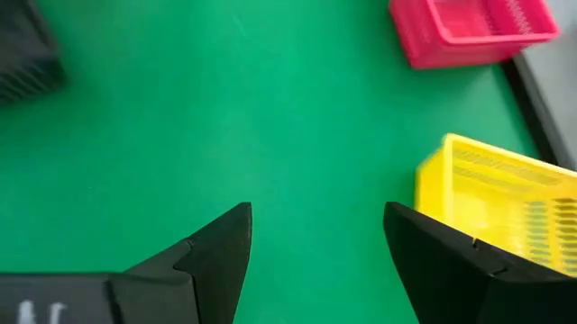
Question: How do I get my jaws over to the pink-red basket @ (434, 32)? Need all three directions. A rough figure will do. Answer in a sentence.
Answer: From the current fingertip position, the pink-red basket @ (434, 32) is reached by moving 12 centimetres right, 8 centimetres up and 20 centimetres forward.

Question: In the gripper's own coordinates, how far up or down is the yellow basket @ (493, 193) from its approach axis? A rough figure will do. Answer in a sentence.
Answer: The TCP, moving up or down in the gripper frame to center on the yellow basket @ (493, 193), needs to go 7 centimetres down.

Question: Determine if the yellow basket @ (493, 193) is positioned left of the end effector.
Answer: no

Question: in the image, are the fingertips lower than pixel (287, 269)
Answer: No.

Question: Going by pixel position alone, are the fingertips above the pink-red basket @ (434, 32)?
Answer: No.

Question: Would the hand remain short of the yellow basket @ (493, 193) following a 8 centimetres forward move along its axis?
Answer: yes

